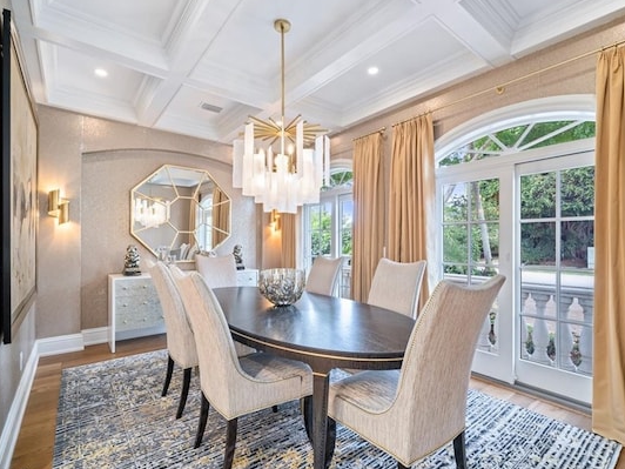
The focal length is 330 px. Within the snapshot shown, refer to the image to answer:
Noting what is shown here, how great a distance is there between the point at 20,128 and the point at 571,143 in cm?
388

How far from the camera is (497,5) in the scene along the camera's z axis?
86.6 inches

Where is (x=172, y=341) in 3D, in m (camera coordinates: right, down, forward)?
(-0.99, 0.76, 2.38)

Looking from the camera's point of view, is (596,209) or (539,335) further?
(539,335)

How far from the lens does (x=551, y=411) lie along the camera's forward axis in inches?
91.4

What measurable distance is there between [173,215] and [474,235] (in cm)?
378

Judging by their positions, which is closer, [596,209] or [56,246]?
[596,209]

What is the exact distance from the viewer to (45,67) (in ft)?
9.84

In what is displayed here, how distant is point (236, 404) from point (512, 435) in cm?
172

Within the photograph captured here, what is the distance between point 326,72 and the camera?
9.29ft

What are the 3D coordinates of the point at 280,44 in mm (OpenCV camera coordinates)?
(-260, -1556, 2736)

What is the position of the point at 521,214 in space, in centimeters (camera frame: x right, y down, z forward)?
(178, -17, 279)

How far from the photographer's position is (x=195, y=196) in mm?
4831

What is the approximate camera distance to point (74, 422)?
2220 mm

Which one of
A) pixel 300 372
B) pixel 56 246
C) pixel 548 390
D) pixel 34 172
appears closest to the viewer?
pixel 300 372

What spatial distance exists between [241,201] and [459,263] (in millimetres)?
3450

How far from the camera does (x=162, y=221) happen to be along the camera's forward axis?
15.0 ft

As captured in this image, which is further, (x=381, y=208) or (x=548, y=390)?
(x=381, y=208)

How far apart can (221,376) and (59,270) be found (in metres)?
3.20

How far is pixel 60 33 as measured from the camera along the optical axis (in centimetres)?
242

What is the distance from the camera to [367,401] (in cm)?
150

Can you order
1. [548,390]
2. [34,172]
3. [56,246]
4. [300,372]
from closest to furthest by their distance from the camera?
[300,372] → [548,390] → [34,172] → [56,246]

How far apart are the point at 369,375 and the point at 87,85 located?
13.0ft
